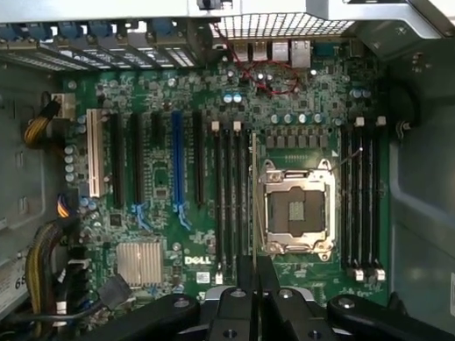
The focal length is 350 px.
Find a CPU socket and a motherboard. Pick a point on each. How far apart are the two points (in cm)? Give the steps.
CPU socket: pixel (298, 216), depth ≈ 34.3 cm
Motherboard: pixel (197, 167), depth ≈ 34.4 cm
Gap across the image ≈ 11.1 cm
Depth gap = 34.4 - 34.3 = 0.1 cm
Total distance = √(gap across the image² + depth gap²) = √(11.1² + 0.1²) = 11.1 cm
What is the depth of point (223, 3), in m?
0.19
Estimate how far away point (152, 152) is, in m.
0.35
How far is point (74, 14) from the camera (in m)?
0.19
